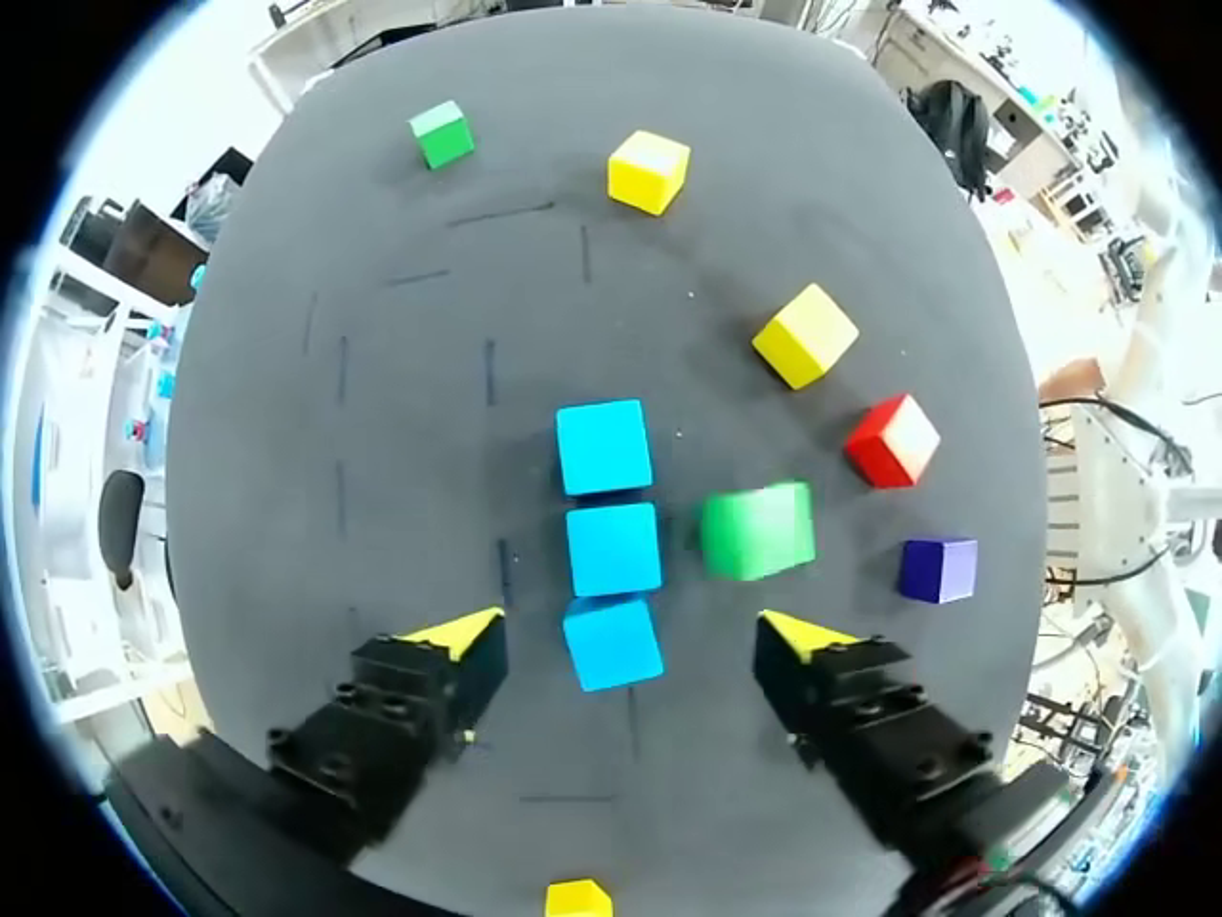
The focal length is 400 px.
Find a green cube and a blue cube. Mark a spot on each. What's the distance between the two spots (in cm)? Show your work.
Green cube: at (757, 533), depth ≈ 13.2 cm
Blue cube: at (600, 438), depth ≈ 13.6 cm
Gap in the image plane ≈ 6.3 cm
Depth gap = 13.6 - 13.2 = 0.4 cm
Total distance = √(gap in the image plane² + depth gap²) = √(6.3² + 0.4²) = 6.3 cm
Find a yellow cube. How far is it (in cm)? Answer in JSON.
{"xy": [646, 170], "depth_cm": 14.9}
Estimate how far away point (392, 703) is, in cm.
5.6
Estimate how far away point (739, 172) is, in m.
0.186
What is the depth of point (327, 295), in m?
0.167
